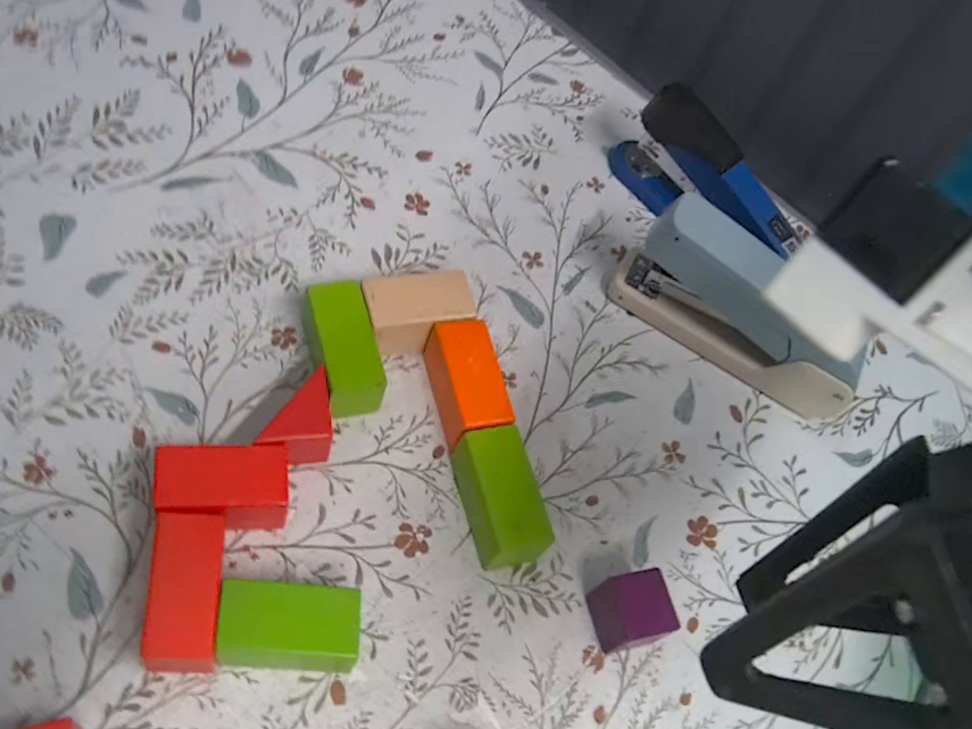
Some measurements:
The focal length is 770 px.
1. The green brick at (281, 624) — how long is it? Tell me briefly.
close to 2 inches
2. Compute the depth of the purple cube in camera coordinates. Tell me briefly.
Its depth is about 14 inches.
